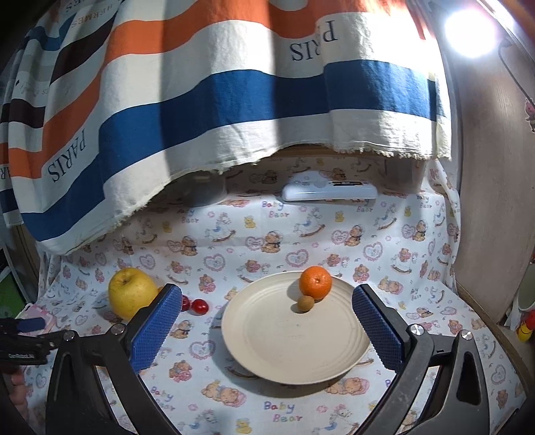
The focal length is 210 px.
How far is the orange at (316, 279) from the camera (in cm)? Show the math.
Physical span ≈ 4.6 cm
Edges: (308, 295), (323, 267)
Apparent span = √((323 - 308)² + (295 - 267)²) = 32 px
Depth = focal length × physical span / apparent span = 210 × 4.6 / 32 = 30.2 cm
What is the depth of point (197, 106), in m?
0.199
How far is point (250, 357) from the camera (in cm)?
19.9
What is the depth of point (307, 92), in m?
0.263
